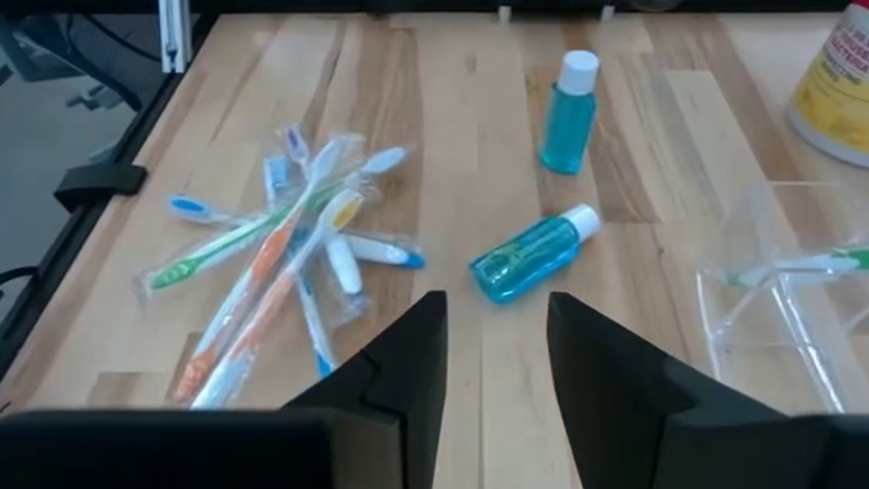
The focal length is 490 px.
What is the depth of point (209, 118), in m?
0.423
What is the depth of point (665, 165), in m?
0.382
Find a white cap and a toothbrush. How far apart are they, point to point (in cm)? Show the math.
White cap: pixel (580, 61), depth: about 31.4 cm
Toothbrush: pixel (230, 370), depth: about 28.1 cm
Difference across the image: about 28.1 cm
Depth difference = 31.4 - 28.1 = 3.3 cm
Straight-line distance = sqrt(difference across the image^2 + depth difference^2) = sqrt(28.1^2 + 3.3^2) = 28.3 cm
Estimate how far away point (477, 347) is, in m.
0.290
